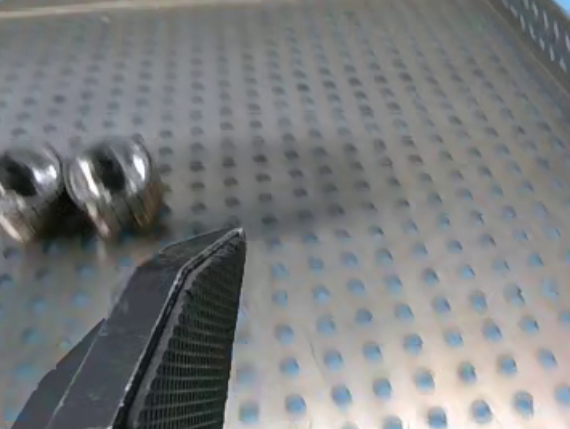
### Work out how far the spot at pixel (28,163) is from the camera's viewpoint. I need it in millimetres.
283 millimeters

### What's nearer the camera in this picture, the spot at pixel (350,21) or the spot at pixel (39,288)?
the spot at pixel (39,288)

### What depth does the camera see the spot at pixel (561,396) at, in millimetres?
200 millimeters

